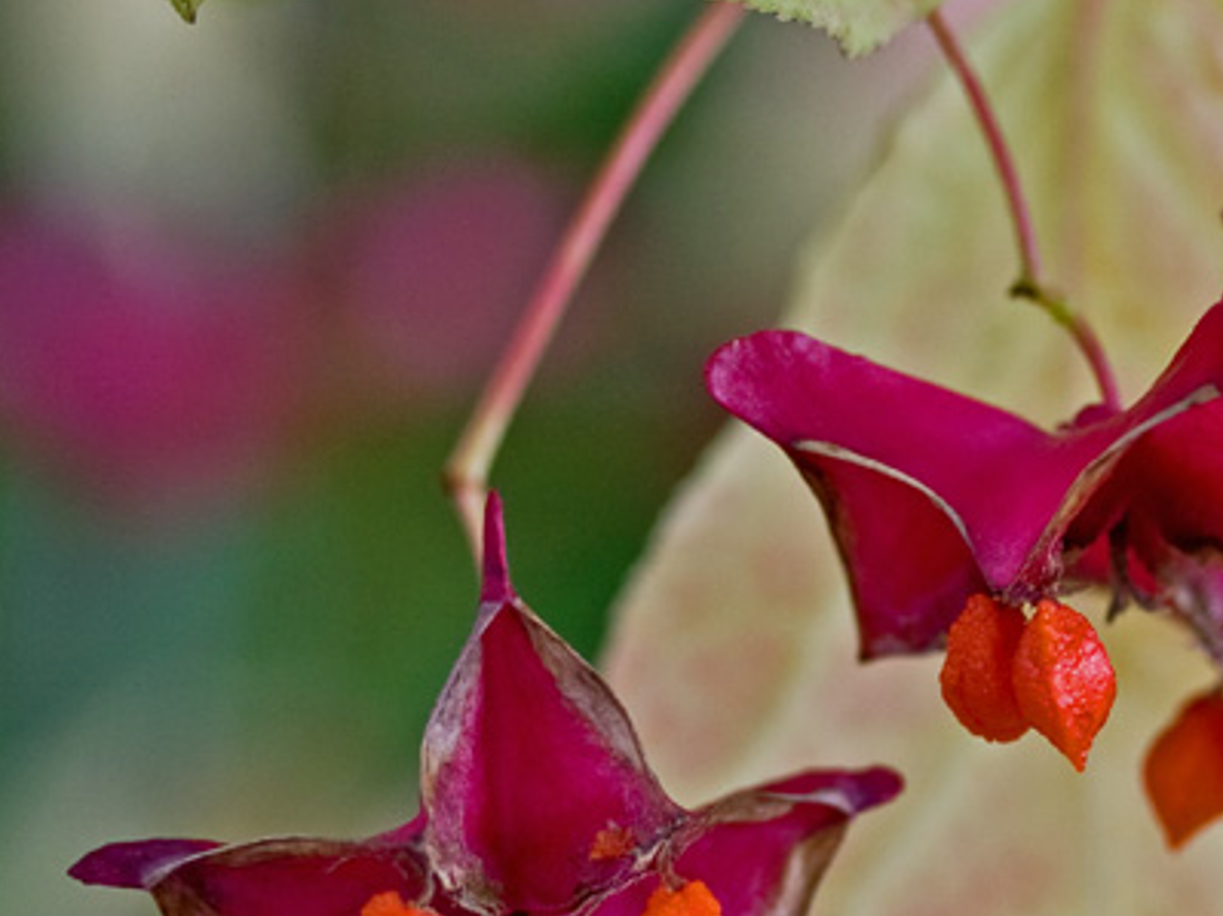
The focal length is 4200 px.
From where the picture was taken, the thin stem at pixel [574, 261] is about 7.0 in away.
